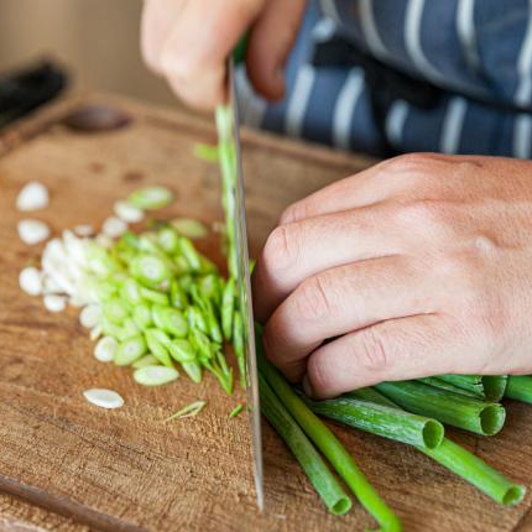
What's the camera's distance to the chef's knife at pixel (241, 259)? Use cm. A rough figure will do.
54 cm
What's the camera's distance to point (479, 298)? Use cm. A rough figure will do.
52 cm
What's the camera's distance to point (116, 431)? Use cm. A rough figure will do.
55 cm
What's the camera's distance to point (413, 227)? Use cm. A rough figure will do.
53 cm
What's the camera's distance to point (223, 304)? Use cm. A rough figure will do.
60 cm
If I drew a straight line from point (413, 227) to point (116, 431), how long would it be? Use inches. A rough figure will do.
5 in
